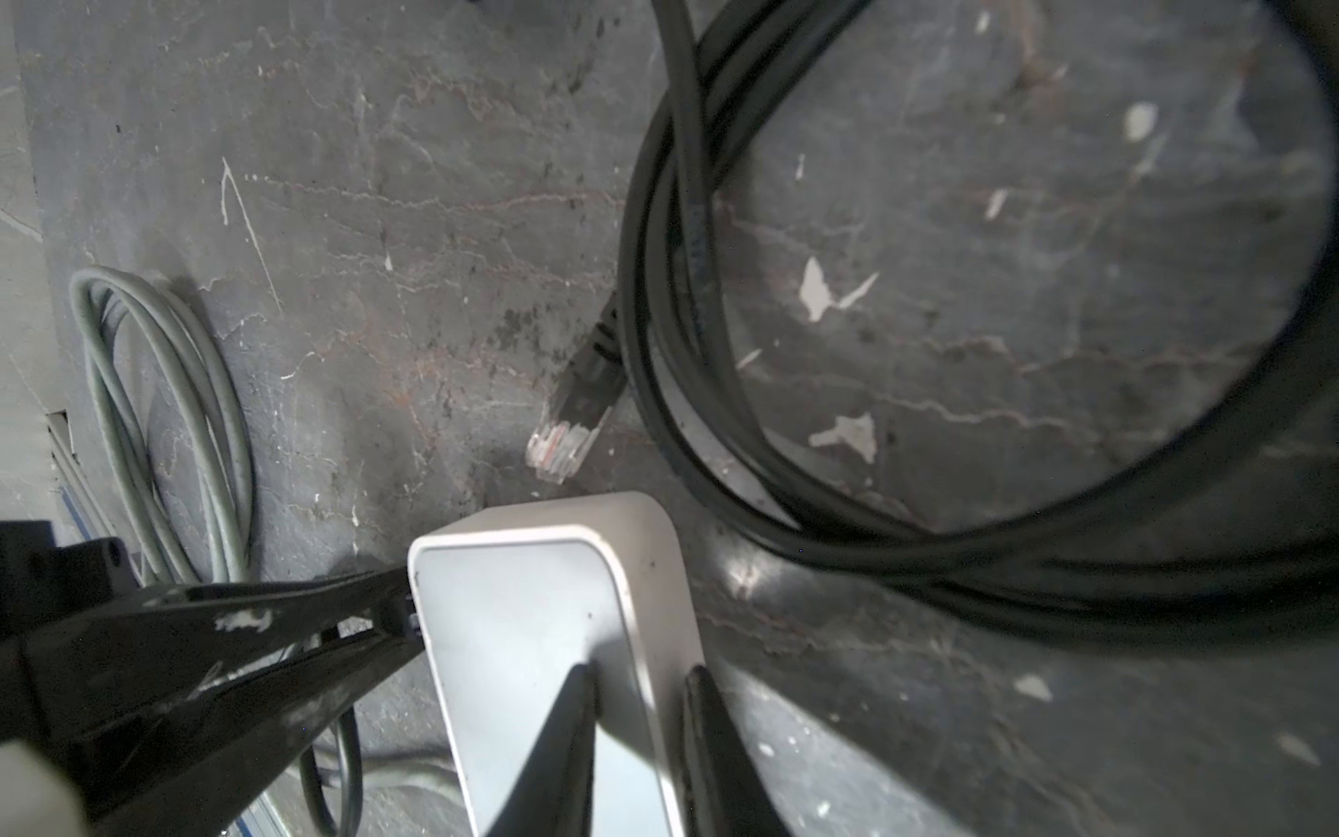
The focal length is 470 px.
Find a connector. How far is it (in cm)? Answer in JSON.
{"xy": [593, 381], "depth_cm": 9.7}
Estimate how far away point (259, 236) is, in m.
0.185
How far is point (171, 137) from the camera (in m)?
0.215
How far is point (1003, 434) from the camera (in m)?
0.071
